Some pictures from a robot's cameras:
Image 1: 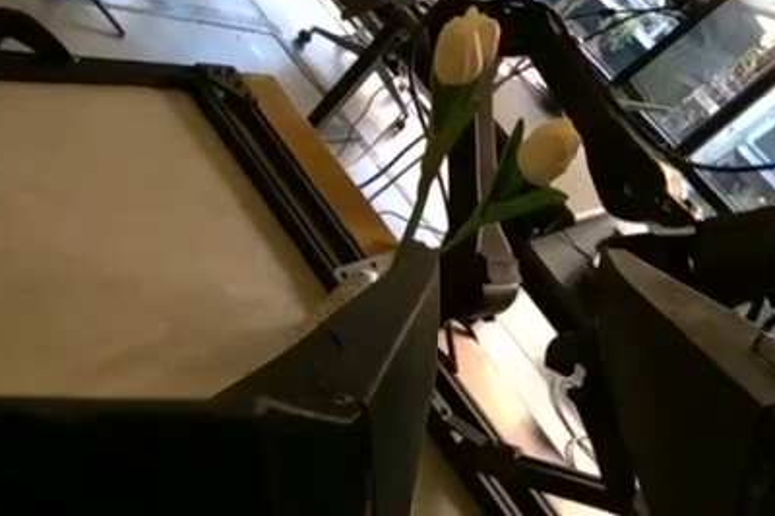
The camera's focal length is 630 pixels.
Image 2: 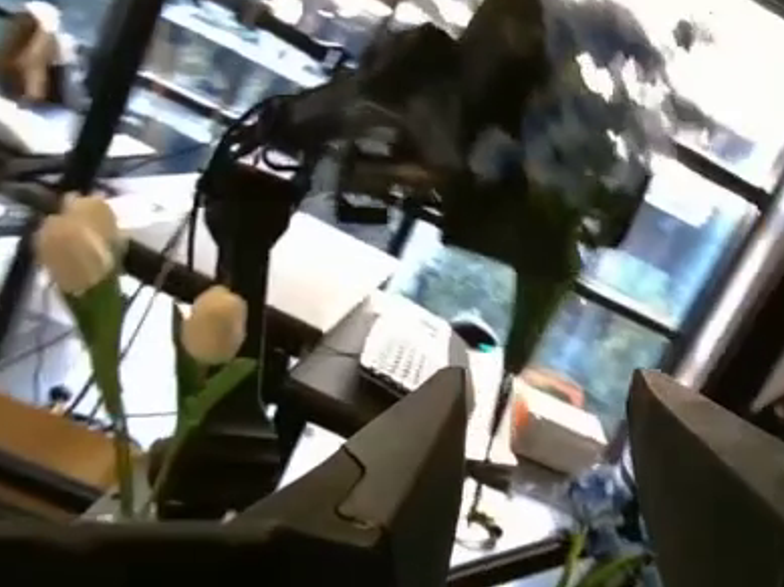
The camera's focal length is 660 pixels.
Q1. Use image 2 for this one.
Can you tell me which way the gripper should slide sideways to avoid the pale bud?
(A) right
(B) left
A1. (A)

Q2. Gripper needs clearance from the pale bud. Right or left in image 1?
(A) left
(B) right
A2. (A)

